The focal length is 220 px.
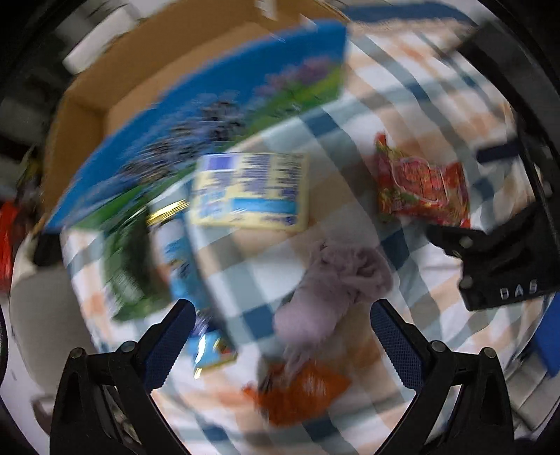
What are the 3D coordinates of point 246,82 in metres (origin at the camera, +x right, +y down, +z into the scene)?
(-0.025, -0.111, 0.124)

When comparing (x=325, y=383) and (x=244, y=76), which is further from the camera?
(x=325, y=383)

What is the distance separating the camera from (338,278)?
16.6 cm

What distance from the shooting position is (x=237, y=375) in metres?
0.186

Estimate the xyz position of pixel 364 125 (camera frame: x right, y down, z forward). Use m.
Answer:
(0.084, -0.113, 0.186)

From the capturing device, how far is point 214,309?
0.647 ft

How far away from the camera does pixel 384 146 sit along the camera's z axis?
180mm

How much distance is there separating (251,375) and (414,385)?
0.567 feet

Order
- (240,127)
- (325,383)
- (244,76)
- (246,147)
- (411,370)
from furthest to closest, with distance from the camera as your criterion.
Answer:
1. (246,147)
2. (240,127)
3. (325,383)
4. (244,76)
5. (411,370)

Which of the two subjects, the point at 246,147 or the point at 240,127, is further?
the point at 246,147

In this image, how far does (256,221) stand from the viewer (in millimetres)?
193

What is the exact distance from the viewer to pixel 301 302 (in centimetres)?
15.9

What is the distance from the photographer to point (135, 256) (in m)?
0.190

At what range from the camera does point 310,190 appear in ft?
0.625

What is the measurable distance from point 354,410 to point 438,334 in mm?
117

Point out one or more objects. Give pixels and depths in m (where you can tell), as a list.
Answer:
- crumpled lilac sock [333, 284]: 0.165 m
- blue tube [182, 259]: 0.203 m
- green packet [131, 269]: 0.181 m
- yellow-blue carton [252, 190]: 0.191 m
- orange snack bag [300, 391]: 0.155 m
- open cardboard box [196, 116]

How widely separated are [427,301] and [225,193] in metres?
0.219

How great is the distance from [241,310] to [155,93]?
1.105ft
